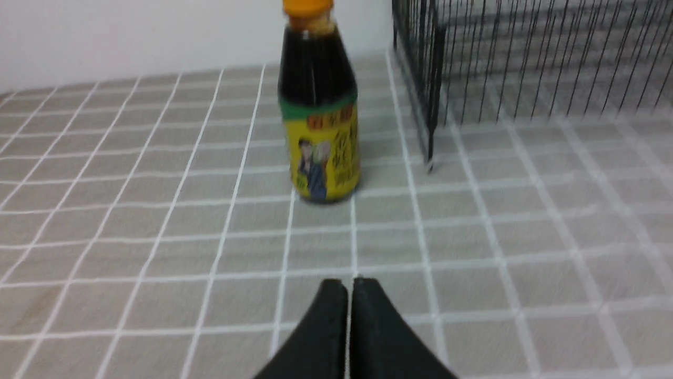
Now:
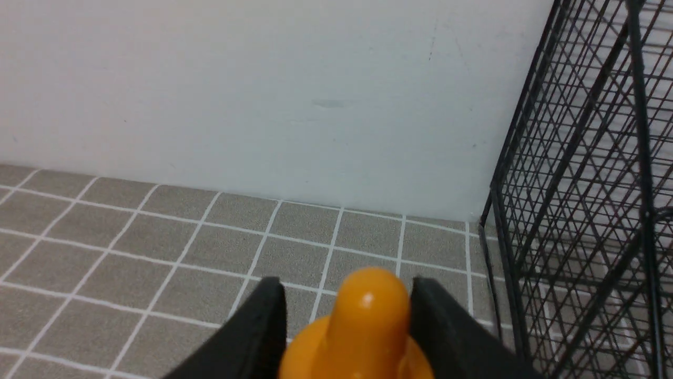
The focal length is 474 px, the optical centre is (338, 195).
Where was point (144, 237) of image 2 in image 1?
[185, 93]
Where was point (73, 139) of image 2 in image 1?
[117, 51]
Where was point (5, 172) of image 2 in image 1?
[77, 83]
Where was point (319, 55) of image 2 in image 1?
out of view
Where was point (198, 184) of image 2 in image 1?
[206, 66]
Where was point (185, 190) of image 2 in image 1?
[199, 69]
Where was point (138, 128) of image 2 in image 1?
[159, 31]
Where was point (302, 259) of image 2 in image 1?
hidden
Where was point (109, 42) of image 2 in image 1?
out of view
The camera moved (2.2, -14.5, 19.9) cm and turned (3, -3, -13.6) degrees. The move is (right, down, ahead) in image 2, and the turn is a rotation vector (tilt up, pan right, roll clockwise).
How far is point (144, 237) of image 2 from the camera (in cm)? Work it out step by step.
In image 1: (185, 93)
Lens distortion: small
Corrected for the turn = (185, 93) rotated by (-3, 3, 13.6) degrees = (238, 90)
Parallax in y = 90 - 237 = -147 px
Pixels from centre = 90 - 195 = -105 px
Depth = (focal length × move down - pixels from centre × move ahead) / parallax = (474 × (-14.5) - (-105) × 19.9) / (-147) = (-6873 - (-2089.5)) / (-147) = -4783.5 / (-147) = 32.5 cm
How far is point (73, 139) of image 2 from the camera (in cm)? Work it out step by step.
In image 1: (117, 51)
Lens distortion: small
Corrected for the turn = (117, 51) rotated by (-3, 3, 13.6) degrees = (185, 37)
Parallax in x = 185 - 73 = 112 px
Pixels from centre = 185 - 338 = -153 px
Depth = (focal length × move right - pixels from centre × move ahead) / parallax = (474 × 2.2 - (-153) × 19.9) / 112 = (1042.8 - (-3044.7)) / 112 = 4087.5 / 112 = 36.5 cm
